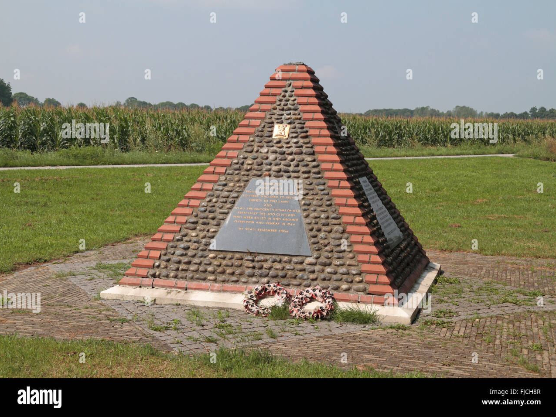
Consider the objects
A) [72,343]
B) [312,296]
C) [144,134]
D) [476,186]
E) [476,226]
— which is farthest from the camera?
[144,134]

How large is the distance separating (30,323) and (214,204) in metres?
3.11

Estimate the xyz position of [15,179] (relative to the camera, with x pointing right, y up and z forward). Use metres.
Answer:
(-9.57, 1.04, 18.88)

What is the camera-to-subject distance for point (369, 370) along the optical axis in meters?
5.40

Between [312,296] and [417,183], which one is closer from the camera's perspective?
[312,296]

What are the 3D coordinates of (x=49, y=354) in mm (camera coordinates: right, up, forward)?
(-2476, -1582, 5607)

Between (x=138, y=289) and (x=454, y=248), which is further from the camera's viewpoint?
(x=454, y=248)

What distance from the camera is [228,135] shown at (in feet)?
102

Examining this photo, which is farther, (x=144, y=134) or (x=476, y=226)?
(x=144, y=134)

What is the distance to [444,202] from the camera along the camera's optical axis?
18.7 m

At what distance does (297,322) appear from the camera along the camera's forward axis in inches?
280

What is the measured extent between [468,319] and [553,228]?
8.78 meters

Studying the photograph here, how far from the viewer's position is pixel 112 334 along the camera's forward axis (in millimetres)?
6500

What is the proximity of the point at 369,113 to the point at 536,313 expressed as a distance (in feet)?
119

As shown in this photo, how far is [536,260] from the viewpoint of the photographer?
36.7ft

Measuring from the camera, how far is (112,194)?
59.9ft

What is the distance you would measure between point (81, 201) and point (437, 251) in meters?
11.4

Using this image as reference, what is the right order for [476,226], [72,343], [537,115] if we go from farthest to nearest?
[537,115]
[476,226]
[72,343]

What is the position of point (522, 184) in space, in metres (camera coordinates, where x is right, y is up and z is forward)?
(10.34, 1.00, 21.87)

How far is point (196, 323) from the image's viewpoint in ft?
22.9

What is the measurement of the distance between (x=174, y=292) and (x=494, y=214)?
40.0ft

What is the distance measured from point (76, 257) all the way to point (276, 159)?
211 inches

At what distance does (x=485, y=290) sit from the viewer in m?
8.77
